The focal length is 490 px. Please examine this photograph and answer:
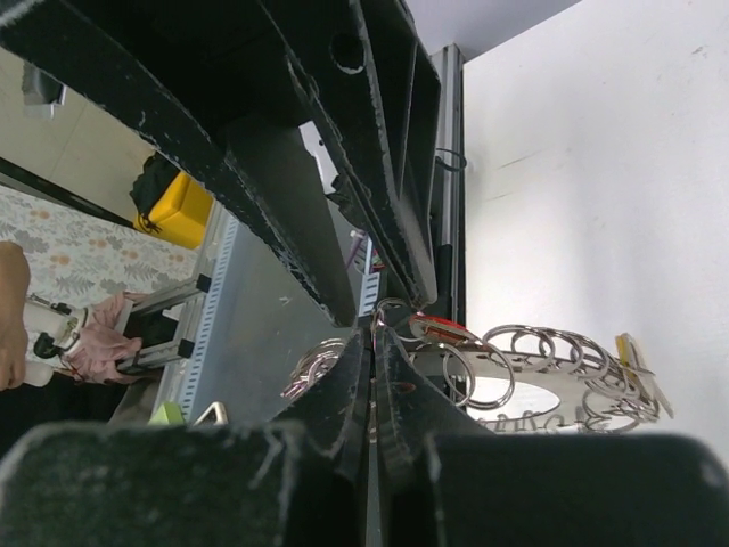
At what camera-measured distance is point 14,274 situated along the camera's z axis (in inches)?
37.57

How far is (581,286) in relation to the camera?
1.435ft

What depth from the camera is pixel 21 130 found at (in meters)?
2.283

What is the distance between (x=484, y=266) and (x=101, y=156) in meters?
2.533

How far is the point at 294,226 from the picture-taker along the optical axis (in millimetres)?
156

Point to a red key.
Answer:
(442, 328)

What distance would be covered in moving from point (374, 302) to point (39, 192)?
2.322 metres

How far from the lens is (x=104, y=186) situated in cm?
249.2

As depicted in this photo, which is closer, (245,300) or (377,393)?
(377,393)

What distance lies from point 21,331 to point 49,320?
106 millimetres

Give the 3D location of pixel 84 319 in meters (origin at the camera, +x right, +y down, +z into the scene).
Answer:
(-0.552, 0.091, 0.983)

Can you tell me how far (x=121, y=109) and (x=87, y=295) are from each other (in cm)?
244.0

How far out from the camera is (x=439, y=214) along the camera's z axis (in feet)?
1.926

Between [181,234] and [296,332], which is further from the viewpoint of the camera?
[181,234]

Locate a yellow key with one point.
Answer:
(637,353)

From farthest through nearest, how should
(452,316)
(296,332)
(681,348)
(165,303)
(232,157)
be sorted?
1. (165,303)
2. (296,332)
3. (452,316)
4. (681,348)
5. (232,157)

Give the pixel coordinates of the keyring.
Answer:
(534, 382)

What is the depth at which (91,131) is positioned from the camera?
2.495 metres

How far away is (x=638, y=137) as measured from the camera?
461mm

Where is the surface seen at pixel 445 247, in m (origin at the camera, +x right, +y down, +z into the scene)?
(0.093, -0.029, 0.559)
